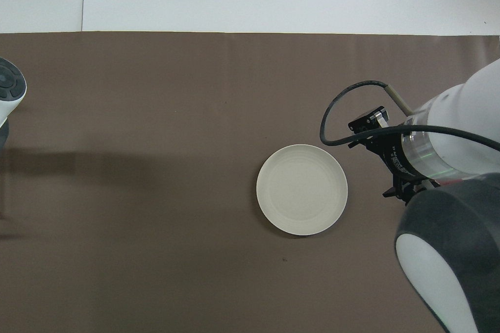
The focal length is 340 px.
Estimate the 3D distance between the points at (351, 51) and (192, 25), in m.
0.43
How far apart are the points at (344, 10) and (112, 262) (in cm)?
90.5
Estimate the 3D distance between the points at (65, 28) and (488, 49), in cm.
113.1
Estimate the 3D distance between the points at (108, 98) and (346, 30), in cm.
66.5
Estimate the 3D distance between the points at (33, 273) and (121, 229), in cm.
23.4
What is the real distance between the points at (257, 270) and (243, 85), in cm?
47.6
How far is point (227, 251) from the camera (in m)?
0.84
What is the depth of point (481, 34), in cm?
89.9
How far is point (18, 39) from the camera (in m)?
0.90
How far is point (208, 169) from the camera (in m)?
0.86
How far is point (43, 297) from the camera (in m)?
0.81
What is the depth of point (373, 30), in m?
0.90
